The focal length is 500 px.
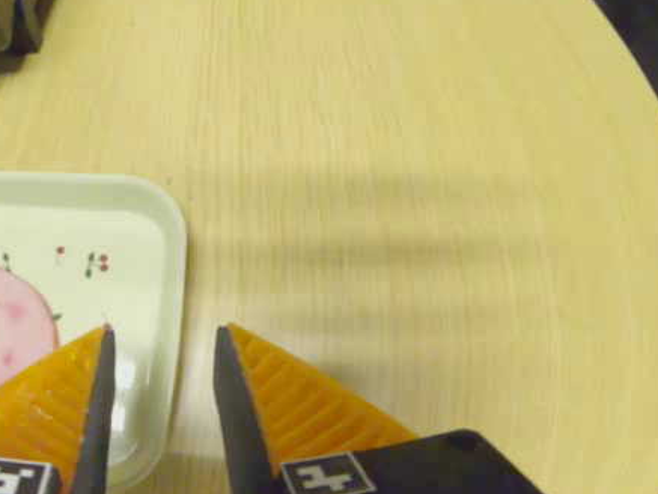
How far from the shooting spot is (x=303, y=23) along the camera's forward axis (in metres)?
0.254

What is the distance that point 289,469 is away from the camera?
0.083m

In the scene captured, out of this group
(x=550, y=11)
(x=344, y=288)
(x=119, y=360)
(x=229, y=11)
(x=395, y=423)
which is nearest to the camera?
(x=395, y=423)

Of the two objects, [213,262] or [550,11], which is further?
[550,11]

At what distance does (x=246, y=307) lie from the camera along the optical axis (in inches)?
7.45

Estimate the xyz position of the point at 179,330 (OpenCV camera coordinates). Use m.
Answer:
(-0.052, 0.036, 0.169)

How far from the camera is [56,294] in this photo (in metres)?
0.174

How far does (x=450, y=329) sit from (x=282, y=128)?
0.131m

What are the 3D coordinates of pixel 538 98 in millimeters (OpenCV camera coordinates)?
(133, -87, 257)

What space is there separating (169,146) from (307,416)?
15.8 cm

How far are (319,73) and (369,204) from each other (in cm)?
8.7

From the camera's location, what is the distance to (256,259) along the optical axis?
7.77 inches

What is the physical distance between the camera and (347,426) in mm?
106

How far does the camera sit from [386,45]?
10.02 inches

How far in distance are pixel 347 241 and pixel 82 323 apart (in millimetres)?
115

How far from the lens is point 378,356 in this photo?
0.191 metres

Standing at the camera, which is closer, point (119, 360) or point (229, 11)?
point (119, 360)
